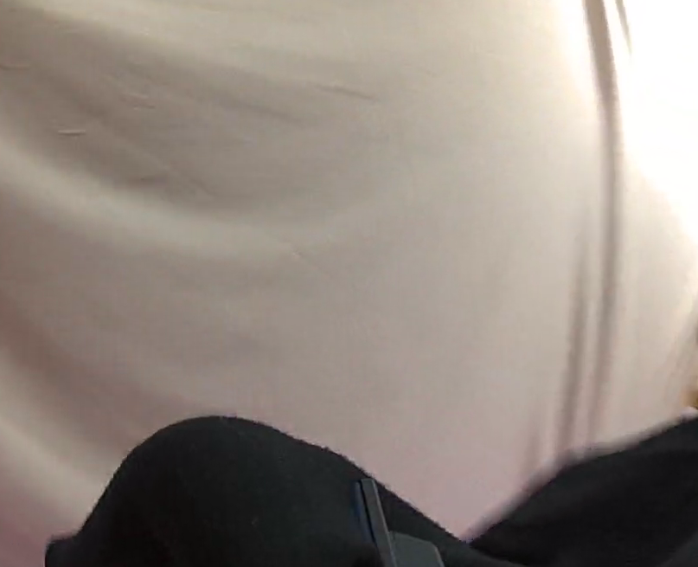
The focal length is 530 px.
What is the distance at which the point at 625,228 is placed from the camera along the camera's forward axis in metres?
0.61

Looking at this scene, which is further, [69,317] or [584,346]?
[584,346]

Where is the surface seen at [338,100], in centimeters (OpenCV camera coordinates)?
(-0.7, -16.0, 44.7)

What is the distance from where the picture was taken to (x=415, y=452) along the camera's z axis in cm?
54.9

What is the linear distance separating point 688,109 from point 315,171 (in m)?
0.61

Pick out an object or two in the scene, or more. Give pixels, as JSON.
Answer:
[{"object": "black fleece pants", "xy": [609, 535]}]

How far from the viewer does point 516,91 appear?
520 mm

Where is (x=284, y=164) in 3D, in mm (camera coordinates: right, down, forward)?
(-52, -100, 438)

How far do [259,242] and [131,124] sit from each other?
0.478ft

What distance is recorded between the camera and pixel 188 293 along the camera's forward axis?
1.387 ft

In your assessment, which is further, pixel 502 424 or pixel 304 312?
pixel 502 424

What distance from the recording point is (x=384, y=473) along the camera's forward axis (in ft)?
1.77

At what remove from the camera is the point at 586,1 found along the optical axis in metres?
0.55

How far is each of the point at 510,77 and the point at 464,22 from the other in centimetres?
7.6

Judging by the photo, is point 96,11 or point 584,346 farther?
point 584,346

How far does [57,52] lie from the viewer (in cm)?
34.9

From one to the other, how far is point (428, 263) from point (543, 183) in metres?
0.17

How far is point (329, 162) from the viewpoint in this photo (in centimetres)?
45.3
